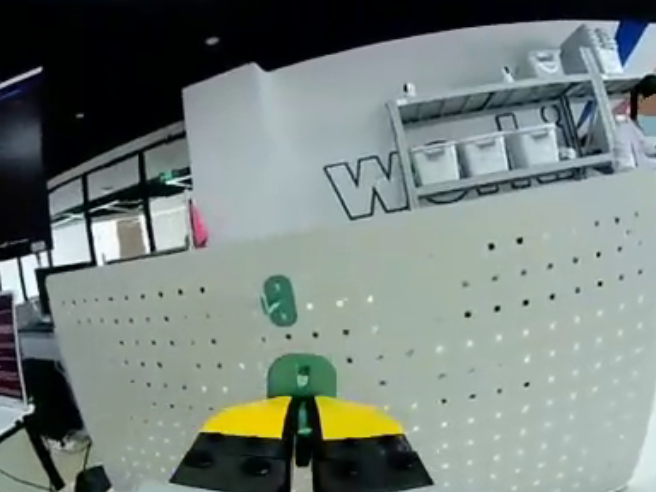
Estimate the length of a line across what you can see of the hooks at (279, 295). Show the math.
Physical size ≈ 4.4 cm
Edges: (279, 275), (279, 325)
Apparent size = 325 - 275 = 50 px
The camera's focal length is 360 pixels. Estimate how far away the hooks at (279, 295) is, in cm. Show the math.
Distance from the camera = focal length · physical size / apparent size = 360 · 4.4 / 50 = 31.7 cm
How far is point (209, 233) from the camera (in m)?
2.824
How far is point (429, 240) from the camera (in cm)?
27.0
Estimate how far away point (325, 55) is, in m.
2.799
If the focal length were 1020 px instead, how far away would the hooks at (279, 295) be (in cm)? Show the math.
Distance from the camera = focal length · physical size / apparent size = 1020 · 4.4 / 50 = 89.8 cm
